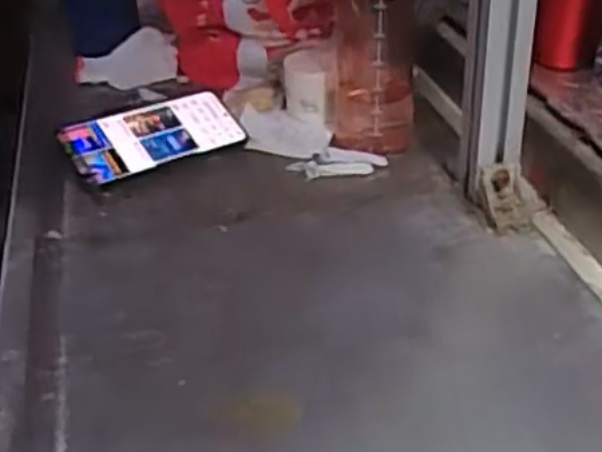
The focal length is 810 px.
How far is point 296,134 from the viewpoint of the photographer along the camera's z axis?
794 mm

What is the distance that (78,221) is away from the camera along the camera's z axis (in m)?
0.680

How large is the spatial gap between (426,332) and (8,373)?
0.881ft

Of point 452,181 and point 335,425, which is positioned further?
point 452,181

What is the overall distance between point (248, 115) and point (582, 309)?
1.301ft

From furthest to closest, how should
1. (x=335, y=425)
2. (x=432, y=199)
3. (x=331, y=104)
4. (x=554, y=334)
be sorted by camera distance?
(x=331, y=104) > (x=432, y=199) > (x=554, y=334) > (x=335, y=425)

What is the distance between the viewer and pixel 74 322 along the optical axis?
1.862 ft

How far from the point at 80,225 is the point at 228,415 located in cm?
24.7

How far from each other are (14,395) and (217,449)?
0.427 feet

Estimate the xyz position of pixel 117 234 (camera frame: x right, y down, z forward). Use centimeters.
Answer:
(-14.5, 0.7, 66.5)

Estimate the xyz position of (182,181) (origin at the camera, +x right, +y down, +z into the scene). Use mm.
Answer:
(-105, -40, 743)

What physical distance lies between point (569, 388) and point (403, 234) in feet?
0.644

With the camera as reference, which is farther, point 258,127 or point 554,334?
point 258,127

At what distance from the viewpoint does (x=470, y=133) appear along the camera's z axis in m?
0.686

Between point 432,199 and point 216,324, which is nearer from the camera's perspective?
point 216,324

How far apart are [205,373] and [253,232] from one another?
158mm

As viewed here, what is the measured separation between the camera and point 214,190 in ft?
2.376

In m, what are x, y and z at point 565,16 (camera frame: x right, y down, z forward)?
(0.291, -0.232, 0.864)

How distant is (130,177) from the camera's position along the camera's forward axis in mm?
736

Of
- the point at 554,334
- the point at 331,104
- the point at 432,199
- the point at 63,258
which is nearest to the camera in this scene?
the point at 554,334

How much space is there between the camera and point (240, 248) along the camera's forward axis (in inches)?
25.38

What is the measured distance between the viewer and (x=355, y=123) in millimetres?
809

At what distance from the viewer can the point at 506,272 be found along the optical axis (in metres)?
0.613
